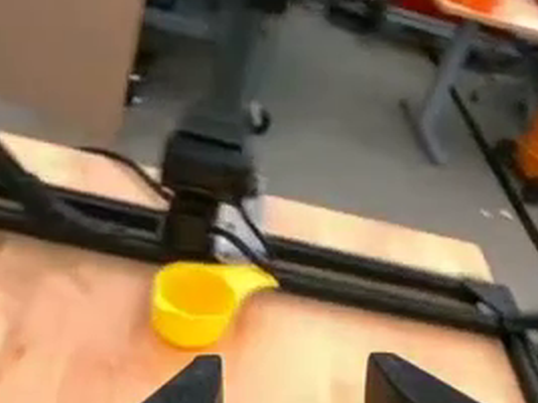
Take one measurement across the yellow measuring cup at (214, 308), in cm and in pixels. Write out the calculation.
Physical size ≈ 7.3 cm
Opposite edges: (214, 264), (214, 341)
Size in the image = 341 − 264 = 77 px
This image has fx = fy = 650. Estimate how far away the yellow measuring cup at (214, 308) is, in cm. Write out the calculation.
Depth = focal length × physical size ÷ size in the image = 650 × 7.3 ÷ 77 = 61.6 cm
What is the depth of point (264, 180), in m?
2.66
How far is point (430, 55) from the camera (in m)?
4.64
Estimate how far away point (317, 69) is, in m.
3.85
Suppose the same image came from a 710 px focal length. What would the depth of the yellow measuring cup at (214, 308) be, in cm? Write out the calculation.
Depth = focal length × physical size ÷ size in the image = 710 × 7.3 ÷ 77 = 67.3 cm
